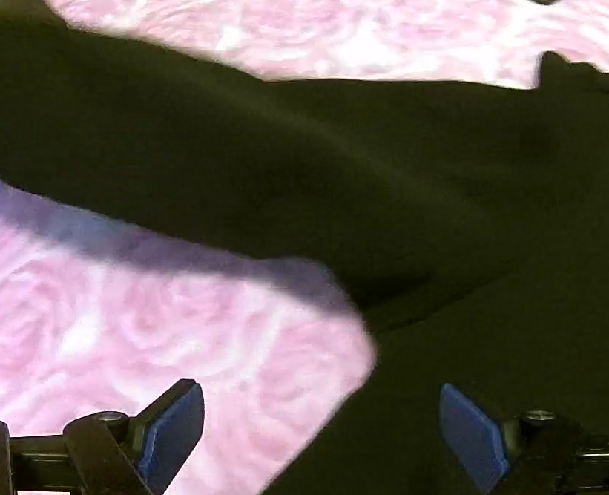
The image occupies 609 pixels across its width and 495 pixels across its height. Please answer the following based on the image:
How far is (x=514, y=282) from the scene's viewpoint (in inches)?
9.36

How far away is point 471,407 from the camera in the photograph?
107 mm

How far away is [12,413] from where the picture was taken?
0.262 m

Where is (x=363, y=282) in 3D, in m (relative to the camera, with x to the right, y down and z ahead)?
(0.027, 0.016, 0.249)

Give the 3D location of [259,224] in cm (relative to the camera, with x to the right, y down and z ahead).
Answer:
(-2.1, -1.1, 25.4)

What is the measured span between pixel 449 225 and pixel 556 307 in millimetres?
62

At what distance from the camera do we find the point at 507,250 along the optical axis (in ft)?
0.802

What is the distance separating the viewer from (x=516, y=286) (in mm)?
237

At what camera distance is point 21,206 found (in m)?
0.339

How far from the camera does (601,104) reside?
278 millimetres

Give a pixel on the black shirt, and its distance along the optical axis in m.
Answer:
(578, 217), 0.246 m

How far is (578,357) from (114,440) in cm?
19.6

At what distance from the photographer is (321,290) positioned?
0.259m

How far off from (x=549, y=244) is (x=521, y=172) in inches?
1.68
